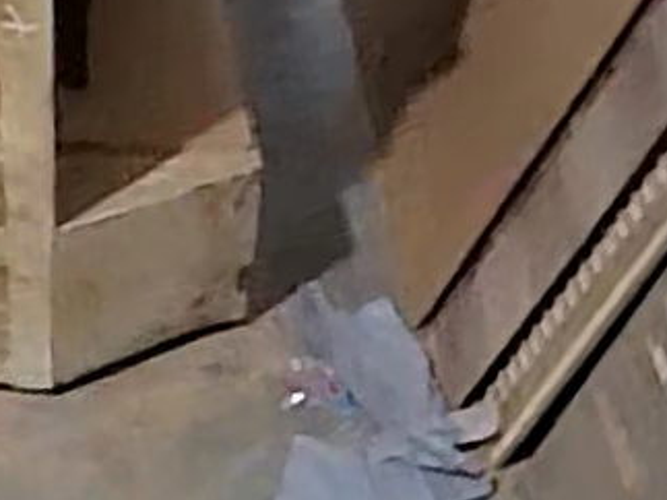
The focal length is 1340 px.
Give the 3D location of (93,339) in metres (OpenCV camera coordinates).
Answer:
(-0.359, 0.134, 1.984)

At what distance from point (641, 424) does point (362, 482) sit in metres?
0.397

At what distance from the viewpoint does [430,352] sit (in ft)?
7.417

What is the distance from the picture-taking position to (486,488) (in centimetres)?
194.9

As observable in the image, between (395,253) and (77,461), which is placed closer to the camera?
(77,461)

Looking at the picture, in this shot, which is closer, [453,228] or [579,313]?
[579,313]

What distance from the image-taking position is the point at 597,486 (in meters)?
1.798

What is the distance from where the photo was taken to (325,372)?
6.923 feet

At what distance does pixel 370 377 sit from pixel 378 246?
13.04 inches

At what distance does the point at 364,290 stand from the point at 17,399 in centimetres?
66.4

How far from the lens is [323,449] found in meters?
1.949

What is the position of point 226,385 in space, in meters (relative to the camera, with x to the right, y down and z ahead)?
(-0.166, 0.210, 2.077)

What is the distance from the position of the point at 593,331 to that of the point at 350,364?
42.4 cm

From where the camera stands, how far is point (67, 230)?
73.91 inches

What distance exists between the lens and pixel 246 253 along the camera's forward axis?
207.3 centimetres

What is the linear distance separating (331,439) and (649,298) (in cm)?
49.3

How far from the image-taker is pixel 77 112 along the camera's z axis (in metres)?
2.367

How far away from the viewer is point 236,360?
7.036 ft

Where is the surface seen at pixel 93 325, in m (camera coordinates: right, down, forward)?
(-0.355, 0.111, 1.968)

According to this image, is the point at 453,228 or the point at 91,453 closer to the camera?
the point at 91,453

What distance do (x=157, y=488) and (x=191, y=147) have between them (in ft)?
1.709
